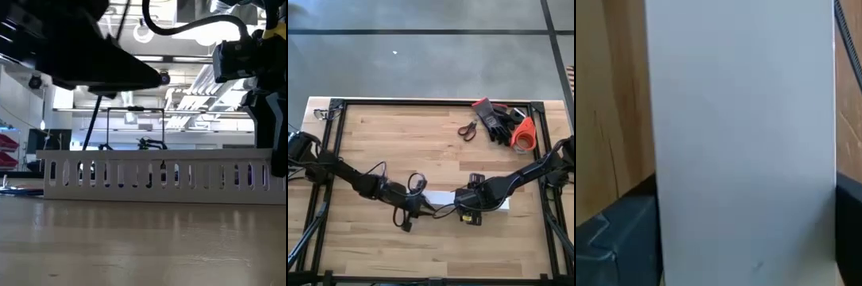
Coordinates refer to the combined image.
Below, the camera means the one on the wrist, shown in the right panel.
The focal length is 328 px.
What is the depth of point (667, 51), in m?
0.079
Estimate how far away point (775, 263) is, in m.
0.087
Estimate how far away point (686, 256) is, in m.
0.084
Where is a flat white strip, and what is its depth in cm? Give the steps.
Position in the image: (743, 100)
Endpoints: (653, 131), (834, 129)
Size in the image = √((834 − 653)² + (131 − 129)²) = 181 px
True size ≈ 4.6 cm
Depth = focal length × true size ÷ size in the image = 328 × 4.6 ÷ 181 = 8.3 cm
